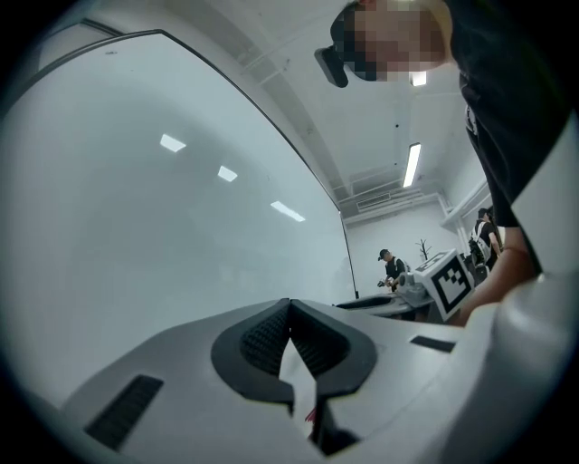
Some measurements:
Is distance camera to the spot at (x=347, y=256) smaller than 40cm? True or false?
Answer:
false
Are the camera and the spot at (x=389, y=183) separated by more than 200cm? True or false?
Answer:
true
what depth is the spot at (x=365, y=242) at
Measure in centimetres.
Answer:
Estimated at 395.6cm.
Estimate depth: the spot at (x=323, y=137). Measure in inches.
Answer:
Estimated at 88.0in.
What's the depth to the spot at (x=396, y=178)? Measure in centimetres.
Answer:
Its depth is about 316.5cm.
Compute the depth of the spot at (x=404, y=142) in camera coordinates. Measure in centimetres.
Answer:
I'd say 213.0cm.
